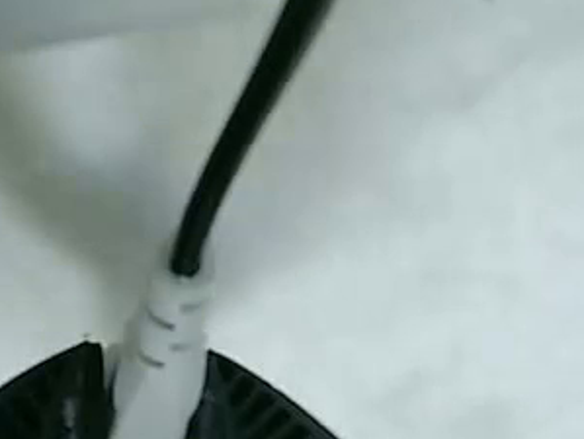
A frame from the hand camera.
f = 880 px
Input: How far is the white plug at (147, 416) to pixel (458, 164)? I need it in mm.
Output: Estimated: 51 mm.
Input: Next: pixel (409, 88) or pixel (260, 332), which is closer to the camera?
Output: That would be pixel (409, 88).
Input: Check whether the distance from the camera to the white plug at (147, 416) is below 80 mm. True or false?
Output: false
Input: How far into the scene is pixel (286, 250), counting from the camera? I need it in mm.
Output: Looks like 124 mm.
